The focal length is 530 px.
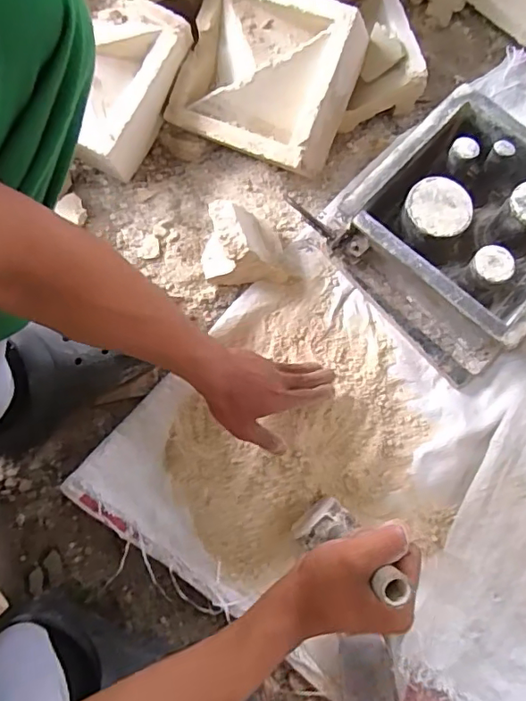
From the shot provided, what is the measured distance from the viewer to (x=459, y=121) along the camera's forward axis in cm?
61.3

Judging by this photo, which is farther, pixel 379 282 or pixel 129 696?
pixel 379 282

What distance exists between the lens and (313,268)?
671 millimetres

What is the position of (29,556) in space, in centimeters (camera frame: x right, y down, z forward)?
(-25.0, 22.0, 61.6)

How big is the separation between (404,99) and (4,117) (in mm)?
542

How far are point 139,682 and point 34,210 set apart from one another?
0.965 ft

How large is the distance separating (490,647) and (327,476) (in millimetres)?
234

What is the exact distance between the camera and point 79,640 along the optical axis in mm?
529

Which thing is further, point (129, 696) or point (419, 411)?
point (419, 411)

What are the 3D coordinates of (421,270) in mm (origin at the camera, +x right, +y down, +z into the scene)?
(167, -85, 545)

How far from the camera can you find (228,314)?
655 millimetres

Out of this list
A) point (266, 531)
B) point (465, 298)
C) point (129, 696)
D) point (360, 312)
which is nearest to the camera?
point (129, 696)

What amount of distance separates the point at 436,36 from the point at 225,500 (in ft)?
2.439

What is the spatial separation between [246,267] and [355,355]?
6.73 inches

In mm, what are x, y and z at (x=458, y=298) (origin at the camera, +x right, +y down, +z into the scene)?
(204, -55, 537)

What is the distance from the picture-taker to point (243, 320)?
653mm

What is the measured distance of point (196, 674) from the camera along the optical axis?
1.170 ft

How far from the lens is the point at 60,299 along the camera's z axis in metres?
0.331

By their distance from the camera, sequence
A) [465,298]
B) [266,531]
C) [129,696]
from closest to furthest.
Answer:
[129,696]
[465,298]
[266,531]

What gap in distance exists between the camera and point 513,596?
0.563 m

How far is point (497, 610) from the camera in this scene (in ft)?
1.839

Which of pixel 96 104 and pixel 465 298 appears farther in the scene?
pixel 96 104

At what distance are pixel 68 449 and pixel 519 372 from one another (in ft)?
1.751
